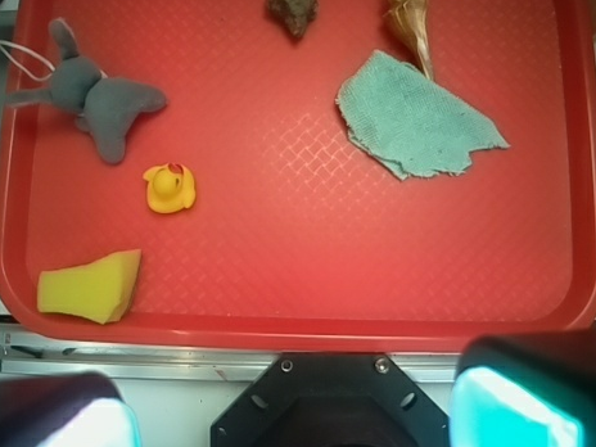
Estimate the distance from the camera to the seashell located at [409, 21]. (Unit: cm) Round it. Answer: Roughly 28 cm.
Range to the brownish rock located at [293, 5] in cm? Round it. Answer: Roughly 27 cm.
Report the depth value at the gray animal located at [94, 100]. (Unit: cm) Round it. Answer: Roughly 26 cm.
I want to know how far the spot at pixel [590, 189] is from the camera. (Unit: cm) Round it. Answer: Roughly 28 cm.
How far away from the viewer does the teal cloth located at [411, 116] sit in cm? Round it. Answer: Roughly 28 cm.
